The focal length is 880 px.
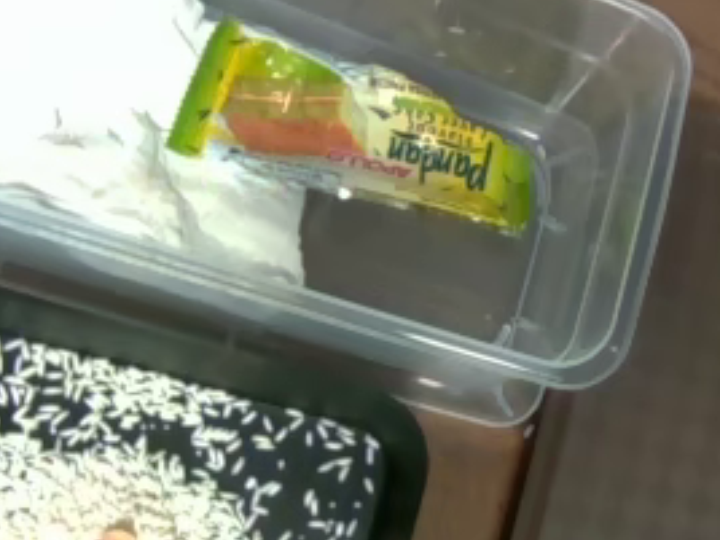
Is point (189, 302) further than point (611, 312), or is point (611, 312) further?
point (189, 302)

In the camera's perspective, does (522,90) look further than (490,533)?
Yes

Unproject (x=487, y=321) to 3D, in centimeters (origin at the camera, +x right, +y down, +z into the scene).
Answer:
(5.3, 2.1, 35.7)

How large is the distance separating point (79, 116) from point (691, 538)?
0.28m

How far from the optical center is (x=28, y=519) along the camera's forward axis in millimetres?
327

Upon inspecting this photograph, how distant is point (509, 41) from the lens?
37.5 cm

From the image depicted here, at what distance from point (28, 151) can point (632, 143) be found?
8.21 inches

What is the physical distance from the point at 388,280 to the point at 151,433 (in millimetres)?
105

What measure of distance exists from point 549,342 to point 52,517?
0.19 m

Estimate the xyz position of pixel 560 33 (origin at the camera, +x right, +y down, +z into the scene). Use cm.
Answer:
(7.6, -9.0, 33.0)

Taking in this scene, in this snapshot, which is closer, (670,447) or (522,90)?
(670,447)

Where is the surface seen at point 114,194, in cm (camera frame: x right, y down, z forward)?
(-8.3, -2.5, 33.3)

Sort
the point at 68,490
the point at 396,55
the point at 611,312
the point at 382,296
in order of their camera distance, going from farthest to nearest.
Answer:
the point at 396,55 → the point at 382,296 → the point at 68,490 → the point at 611,312

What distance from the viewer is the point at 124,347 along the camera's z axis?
0.34 meters

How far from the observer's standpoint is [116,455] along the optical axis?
335 millimetres

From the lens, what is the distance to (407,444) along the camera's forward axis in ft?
1.12

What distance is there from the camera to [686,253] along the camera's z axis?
37.5cm

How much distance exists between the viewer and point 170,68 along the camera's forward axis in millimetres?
334

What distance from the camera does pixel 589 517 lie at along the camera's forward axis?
0.34 metres

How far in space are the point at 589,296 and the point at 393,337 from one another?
0.07 meters

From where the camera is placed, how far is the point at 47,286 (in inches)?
13.65

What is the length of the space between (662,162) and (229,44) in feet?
0.54

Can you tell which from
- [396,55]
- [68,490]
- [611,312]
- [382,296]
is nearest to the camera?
[611,312]
